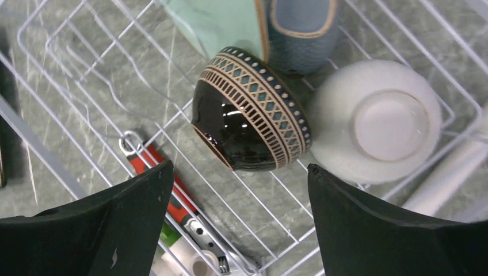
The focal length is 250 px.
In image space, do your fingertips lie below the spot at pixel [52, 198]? Nope.
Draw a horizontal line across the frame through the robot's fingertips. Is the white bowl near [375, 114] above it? Yep.
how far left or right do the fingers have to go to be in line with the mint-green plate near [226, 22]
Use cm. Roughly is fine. It comes to 1 centimeter left.
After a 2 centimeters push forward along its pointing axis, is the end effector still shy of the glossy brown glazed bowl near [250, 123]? Yep.
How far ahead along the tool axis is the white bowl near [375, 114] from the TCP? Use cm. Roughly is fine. About 5 centimeters.
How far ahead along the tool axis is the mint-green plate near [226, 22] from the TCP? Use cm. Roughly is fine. The mint-green plate near [226, 22] is 10 centimeters ahead.
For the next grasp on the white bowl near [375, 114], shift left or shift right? Right for the white bowl near [375, 114].
